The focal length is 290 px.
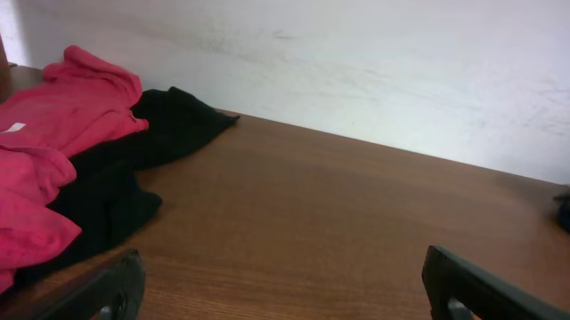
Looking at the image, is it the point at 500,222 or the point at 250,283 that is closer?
the point at 250,283

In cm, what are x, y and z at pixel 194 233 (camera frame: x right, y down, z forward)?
(-9.9, 7.9, 31.3)

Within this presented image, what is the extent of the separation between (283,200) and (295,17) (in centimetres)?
34.0

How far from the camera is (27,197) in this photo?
252 mm

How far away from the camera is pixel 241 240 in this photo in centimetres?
31.9

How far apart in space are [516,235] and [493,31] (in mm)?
357

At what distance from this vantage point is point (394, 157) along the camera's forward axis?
591 mm

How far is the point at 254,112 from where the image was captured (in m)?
0.62

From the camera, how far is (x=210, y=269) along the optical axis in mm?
279

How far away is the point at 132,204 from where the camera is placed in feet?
1.01

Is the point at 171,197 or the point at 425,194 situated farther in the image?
the point at 425,194

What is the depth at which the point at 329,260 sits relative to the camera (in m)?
0.32

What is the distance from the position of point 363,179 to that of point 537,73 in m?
0.41

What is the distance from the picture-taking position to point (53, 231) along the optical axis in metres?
0.25

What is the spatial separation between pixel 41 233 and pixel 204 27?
43.5 cm

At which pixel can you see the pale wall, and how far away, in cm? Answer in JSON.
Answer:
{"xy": [356, 61], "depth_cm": 55.4}

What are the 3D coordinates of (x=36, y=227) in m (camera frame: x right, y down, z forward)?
(-0.208, 0.056, 0.240)

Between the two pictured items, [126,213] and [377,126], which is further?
[377,126]
